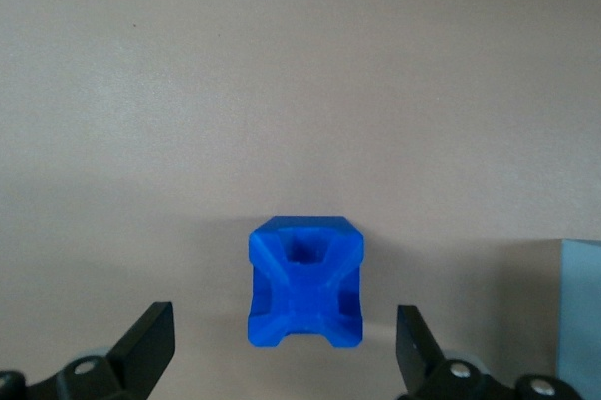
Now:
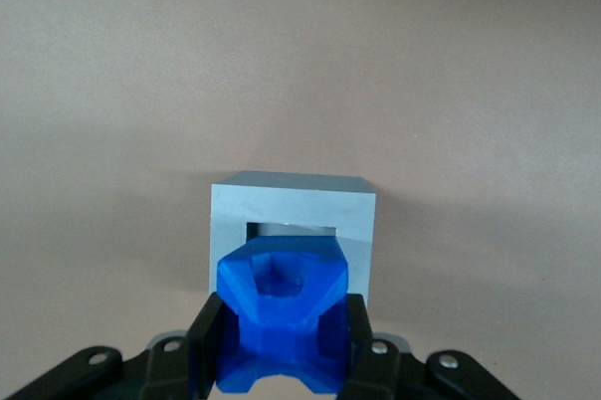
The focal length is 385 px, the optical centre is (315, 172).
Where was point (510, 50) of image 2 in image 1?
out of view
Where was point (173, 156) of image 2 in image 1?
[484, 225]
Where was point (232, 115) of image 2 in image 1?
[555, 175]
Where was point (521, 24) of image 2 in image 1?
out of view
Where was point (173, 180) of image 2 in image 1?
[483, 255]
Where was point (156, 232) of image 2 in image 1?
[459, 322]
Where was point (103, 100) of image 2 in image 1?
[401, 155]
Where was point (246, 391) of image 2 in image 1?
moved
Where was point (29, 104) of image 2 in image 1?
[306, 159]
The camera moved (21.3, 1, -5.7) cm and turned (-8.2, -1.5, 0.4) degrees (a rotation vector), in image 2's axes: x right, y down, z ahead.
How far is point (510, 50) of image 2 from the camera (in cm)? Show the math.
In image 1: out of view, so can't triangulate
Estimated depth ≈ 27.5 cm
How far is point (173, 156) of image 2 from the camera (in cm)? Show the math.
In image 1: (484, 225)
Lens distortion: small
Without the rotation = (484, 225) rotated by (8.2, 1.5, -0.4) degrees = (495, 169)
Parallax in x = 495 - 173 = 322 px
Pixels from centre = 495 - 315 = 180 px
Depth = (focal length * move right - pixels from centre * move ahead) / parallax = (385 * 21.3 - 180 * (-5.7)) / 322 = (8200.5 - (-1026)) / 322 = 9226.5 / 322 = 28.7 cm
